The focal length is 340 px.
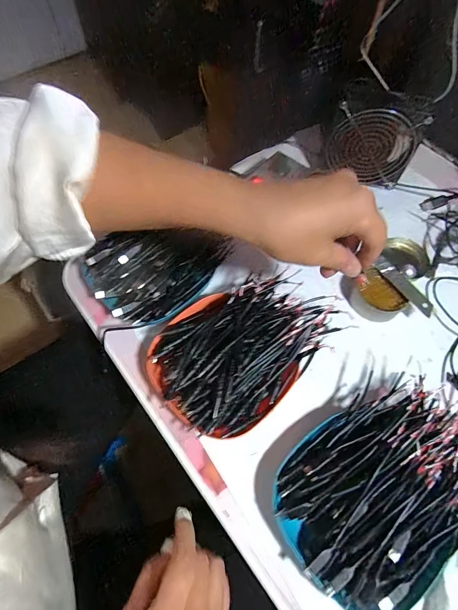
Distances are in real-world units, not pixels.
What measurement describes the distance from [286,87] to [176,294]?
518 mm

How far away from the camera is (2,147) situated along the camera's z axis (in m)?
0.21

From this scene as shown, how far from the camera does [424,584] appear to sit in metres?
0.27

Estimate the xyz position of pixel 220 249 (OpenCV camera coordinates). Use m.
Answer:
(-0.011, -0.065, 0.406)

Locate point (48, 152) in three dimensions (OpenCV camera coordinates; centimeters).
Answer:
(-11.2, -9.4, 21.3)

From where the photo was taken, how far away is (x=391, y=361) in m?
0.40

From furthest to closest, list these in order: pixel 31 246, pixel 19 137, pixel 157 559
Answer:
pixel 157 559 → pixel 31 246 → pixel 19 137

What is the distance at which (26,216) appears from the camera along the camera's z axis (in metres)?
0.22

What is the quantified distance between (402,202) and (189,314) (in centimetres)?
36.0

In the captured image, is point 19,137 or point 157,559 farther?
point 157,559

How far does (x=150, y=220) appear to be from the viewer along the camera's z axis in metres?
0.24

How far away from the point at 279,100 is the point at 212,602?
2.523ft

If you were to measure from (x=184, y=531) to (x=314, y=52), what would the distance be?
2.399 ft

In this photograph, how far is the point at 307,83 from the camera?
641 mm

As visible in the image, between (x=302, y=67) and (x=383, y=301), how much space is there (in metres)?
0.48

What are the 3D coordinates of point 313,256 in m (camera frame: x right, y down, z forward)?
(0.062, -0.036, 0.253)

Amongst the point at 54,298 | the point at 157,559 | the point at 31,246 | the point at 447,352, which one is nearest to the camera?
the point at 31,246

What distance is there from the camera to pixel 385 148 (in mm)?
467

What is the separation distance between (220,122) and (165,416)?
666 mm

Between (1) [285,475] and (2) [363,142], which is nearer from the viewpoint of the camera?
(1) [285,475]

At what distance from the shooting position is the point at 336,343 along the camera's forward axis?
15.71 inches

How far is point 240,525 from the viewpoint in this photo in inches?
12.32

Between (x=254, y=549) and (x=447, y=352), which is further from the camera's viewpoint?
(x=447, y=352)
